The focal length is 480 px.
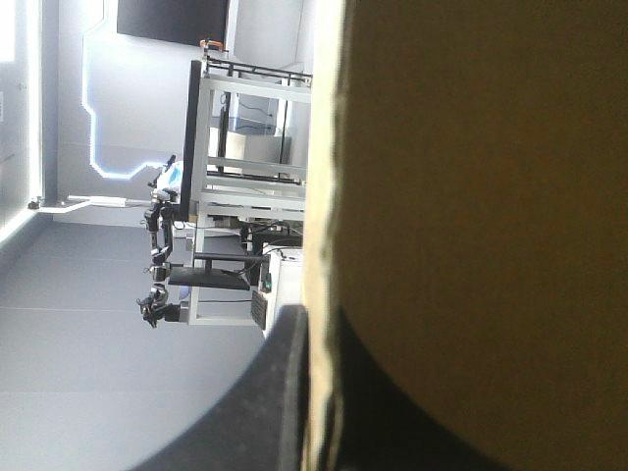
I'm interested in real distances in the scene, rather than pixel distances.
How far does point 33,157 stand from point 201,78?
358.9 cm

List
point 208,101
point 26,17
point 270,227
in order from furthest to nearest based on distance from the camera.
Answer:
point 26,17 > point 270,227 > point 208,101

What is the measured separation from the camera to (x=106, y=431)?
2.906 meters

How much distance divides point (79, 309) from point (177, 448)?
167.25 inches

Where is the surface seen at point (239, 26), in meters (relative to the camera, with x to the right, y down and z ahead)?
(-0.648, -1.705, 4.506)

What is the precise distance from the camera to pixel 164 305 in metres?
2.977

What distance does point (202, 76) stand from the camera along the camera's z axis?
7.186 feet

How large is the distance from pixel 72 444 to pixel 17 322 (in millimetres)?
1221

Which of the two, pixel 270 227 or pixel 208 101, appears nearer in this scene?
pixel 208 101

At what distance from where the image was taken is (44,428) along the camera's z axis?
111.96 inches

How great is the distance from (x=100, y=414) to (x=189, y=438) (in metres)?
3.419

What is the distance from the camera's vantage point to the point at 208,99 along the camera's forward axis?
7.390 ft

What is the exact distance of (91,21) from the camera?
15.526ft

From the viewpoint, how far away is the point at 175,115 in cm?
510.1

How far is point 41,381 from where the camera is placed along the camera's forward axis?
3.133m

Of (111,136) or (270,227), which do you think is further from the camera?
(111,136)

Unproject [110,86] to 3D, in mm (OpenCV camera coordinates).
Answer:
(-2027, -1267, 4968)
